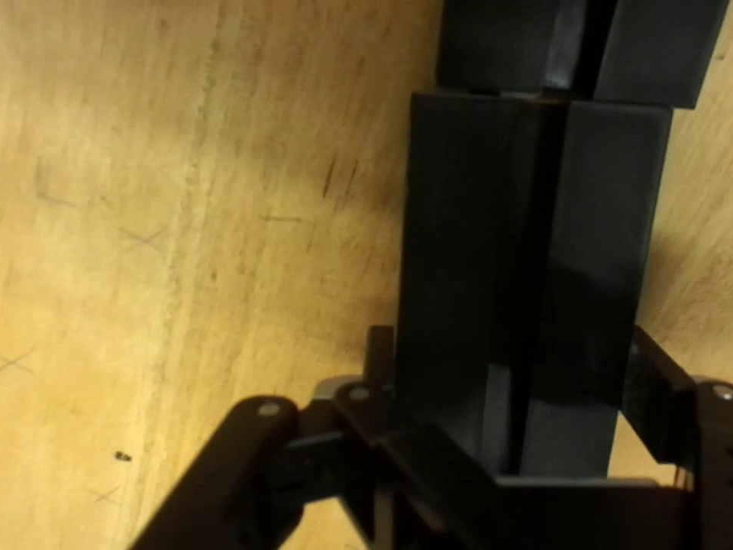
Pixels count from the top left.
- What's the camera's distance to pixel (610, 134)?
- 0.127 m
- Pixel (599, 230) farther than pixel (532, 484) by?
- 0.038 m
- Estimate the distance between the camera and pixel (627, 258).
- 0.136 m
- What's the camera's distance to pixel (653, 353)?
- 0.139 m
